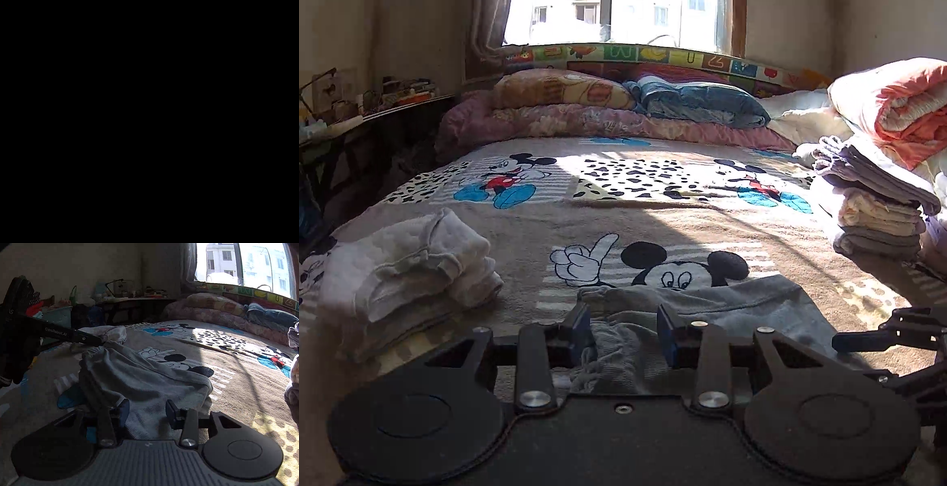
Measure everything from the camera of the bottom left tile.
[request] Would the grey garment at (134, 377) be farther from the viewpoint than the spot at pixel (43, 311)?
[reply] no
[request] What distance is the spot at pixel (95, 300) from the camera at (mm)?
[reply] Roughly 1361 mm from the viewpoint.
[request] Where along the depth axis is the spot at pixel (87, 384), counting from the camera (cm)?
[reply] The camera is 20.5 cm from the spot at pixel (87, 384).
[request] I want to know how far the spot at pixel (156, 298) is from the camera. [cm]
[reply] It's roughly 149.1 cm from the lens.
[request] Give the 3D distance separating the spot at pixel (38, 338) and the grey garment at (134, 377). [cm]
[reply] approx 15.6 cm
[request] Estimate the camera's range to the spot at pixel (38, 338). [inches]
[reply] It's about 5.7 in away.
